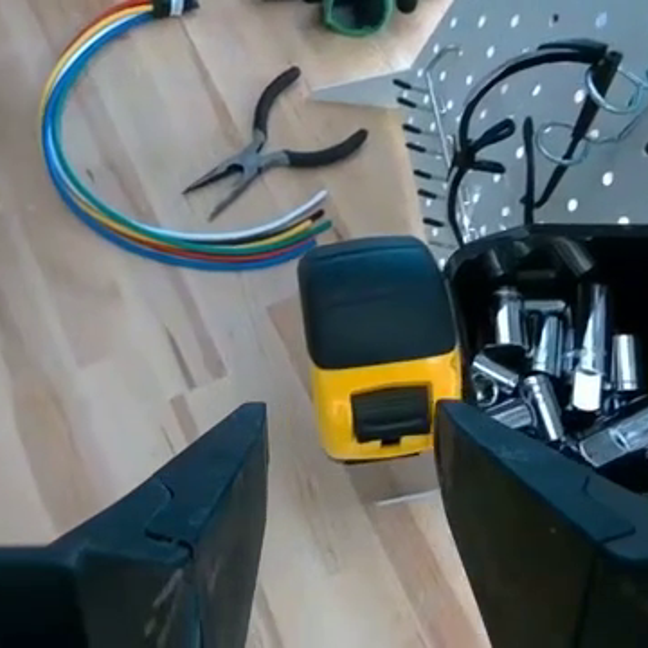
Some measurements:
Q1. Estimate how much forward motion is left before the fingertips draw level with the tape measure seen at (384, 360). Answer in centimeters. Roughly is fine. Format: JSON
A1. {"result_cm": 7}

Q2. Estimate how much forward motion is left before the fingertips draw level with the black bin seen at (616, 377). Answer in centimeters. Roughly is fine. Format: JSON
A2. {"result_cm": 12}

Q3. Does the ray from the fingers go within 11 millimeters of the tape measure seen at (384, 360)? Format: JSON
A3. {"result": false}

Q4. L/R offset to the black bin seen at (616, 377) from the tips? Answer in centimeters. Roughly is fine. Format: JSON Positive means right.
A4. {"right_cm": 12}

